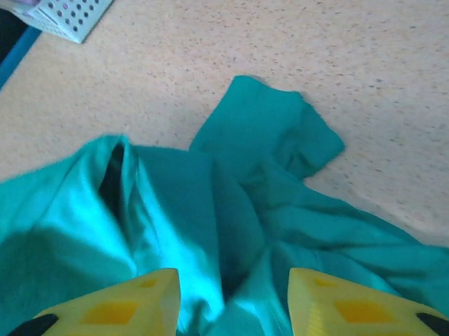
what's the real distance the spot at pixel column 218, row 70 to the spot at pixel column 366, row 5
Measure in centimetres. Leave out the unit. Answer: 18.3
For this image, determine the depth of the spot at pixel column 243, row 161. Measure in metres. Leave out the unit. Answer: 0.308
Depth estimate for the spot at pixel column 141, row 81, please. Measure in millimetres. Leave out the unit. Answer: 421
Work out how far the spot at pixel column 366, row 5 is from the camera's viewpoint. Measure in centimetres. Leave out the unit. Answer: 33.3
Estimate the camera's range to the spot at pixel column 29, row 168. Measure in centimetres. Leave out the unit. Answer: 44.3
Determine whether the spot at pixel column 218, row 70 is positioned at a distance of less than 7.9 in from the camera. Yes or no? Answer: No
